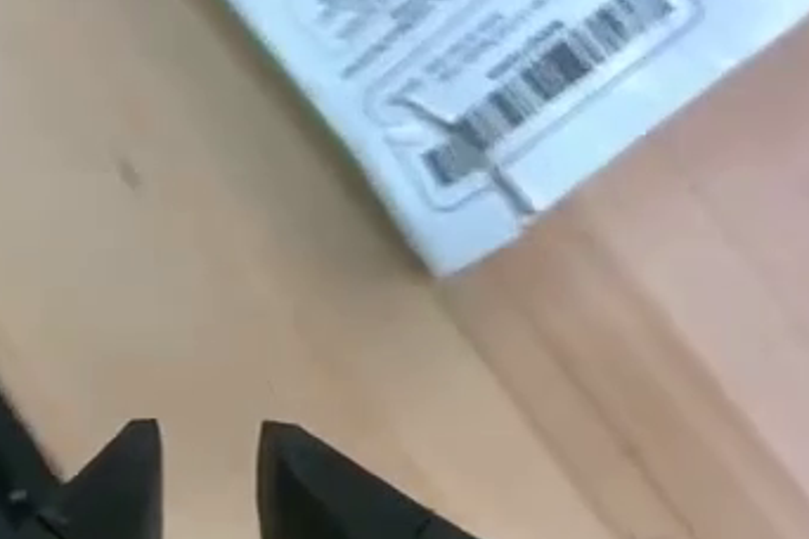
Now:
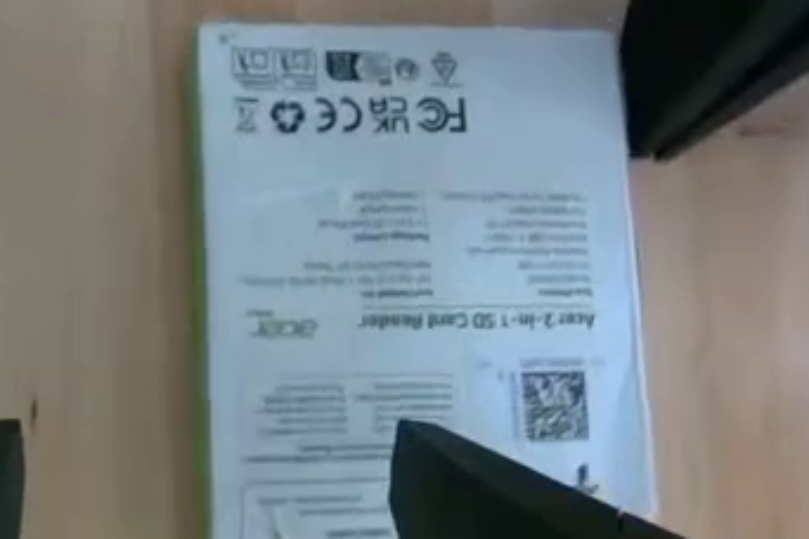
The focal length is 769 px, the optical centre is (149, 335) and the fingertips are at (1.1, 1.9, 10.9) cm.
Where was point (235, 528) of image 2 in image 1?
[384, 147]
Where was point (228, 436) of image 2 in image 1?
[312, 63]
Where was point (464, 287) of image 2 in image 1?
out of view
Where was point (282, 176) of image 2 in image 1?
out of view
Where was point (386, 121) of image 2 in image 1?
out of view
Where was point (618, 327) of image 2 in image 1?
out of view
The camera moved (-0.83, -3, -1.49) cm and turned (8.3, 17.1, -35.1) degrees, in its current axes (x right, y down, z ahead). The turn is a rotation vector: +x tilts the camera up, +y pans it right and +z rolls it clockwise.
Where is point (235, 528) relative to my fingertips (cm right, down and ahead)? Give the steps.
In image 1: (384, 147)
Lens distortion: small
Without the rotation = (384, 147) rotated by (-8.3, -17.1, 35.1) degrees = (187, 354)
Disparity in y = 354 - 528 = -174 px
Pixels from centre = 354 - 335 = 19 px
Depth = (focal length * move down - pixels from centre * move ahead) / disparity = (769 * (-3) - 19 * (-1.49)) / (-174) = (-2307 - (-28.31)) / (-174) = -2278.69 / (-174) = 13.1 cm
Right of the camera = (x - centre x) * depth / focal length = (235 - 149) * 13.1 / 769 = 1.5 cm
Down from the camera = (y - centre y) * depth / focal length = (528 - 335) * 13.1 / 769 = 3.3 cm
From the fingertips = (right, down, depth) - fingertips = (1.5, 3.3, 13.1) - (1.1, 1.9, 10.9) = (0.4, 1.4, 2.2) cm
Between the fingers? no
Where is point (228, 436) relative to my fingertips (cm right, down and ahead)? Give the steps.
In image 1: (312, 63)
Lens distortion: small
Without the rotation = (312, 63) rotated by (-8.3, -17.1, 35.1) degrees = (177, 251)
Disparity in y = 251 - 436 = -185 px
Pixels from centre = 251 - 335 = -84 px
Depth = (focal length * move down - pixels from centre * move ahead) / disparity = (769 * (-3) - (-84) * (-1.49)) / (-185) = (-2307 - 125.16) / (-185) = -2432.16 / (-185) = 13.1 cm
Right of the camera = (x - centre x) * depth / focal length = (228 - 149) * 13.1 / 769 = 1.3 cm
Down from the camera = (y - centre y) * depth / focal length = (436 - 335) * 13.1 / 769 = 1.7 cm
From the fingertips = (right, down, depth) - fingertips = (1.3, 1.7, 13.1) - (1.1, 1.9, 10.9) = (0.2, -0.2, 2.2) cm
Between the fingers? no
